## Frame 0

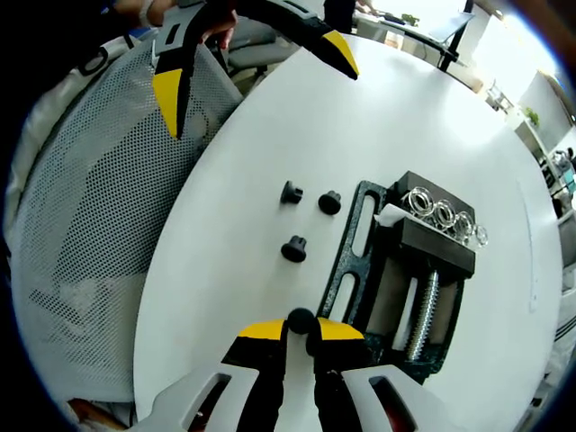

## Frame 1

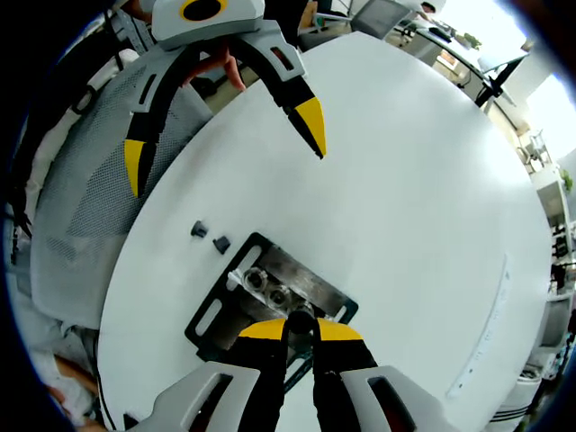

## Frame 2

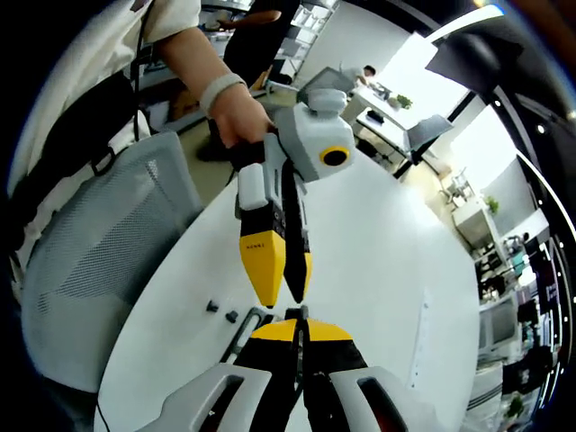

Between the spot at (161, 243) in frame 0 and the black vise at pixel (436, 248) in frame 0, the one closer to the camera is the black vise at pixel (436, 248) in frame 0.
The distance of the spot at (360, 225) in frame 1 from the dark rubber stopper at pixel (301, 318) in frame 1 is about 13 cm.
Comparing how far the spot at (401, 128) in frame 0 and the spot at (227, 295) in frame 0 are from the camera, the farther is the spot at (401, 128) in frame 0.
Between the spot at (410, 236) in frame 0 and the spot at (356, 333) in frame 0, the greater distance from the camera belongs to the spot at (410, 236) in frame 0.
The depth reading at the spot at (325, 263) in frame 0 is 14 cm.
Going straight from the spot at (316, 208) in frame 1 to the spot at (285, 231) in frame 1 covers 4 cm.
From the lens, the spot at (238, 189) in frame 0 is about 16 cm away.
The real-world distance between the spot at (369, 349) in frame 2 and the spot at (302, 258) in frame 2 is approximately 30 cm.
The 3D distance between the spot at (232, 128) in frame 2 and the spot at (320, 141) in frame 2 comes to 10 cm.
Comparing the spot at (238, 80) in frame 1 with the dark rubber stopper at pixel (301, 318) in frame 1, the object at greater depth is the spot at (238, 80) in frame 1.
